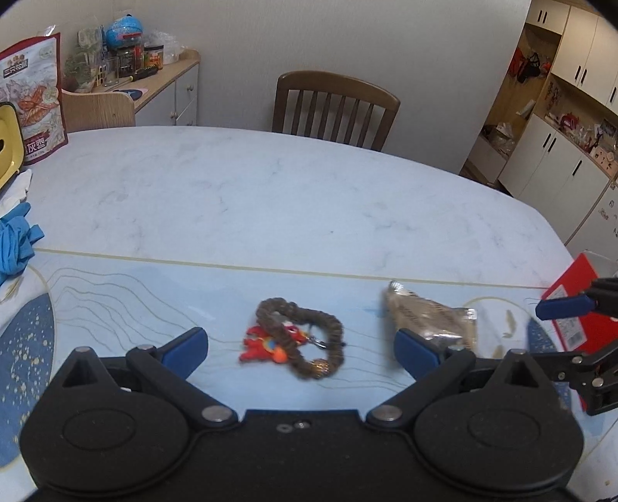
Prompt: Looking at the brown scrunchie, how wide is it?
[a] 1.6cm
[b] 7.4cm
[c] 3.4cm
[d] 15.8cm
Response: b

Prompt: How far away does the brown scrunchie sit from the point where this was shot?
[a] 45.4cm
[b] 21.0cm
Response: b

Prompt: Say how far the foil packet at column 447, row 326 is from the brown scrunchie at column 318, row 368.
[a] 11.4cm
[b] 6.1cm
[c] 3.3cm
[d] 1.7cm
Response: a

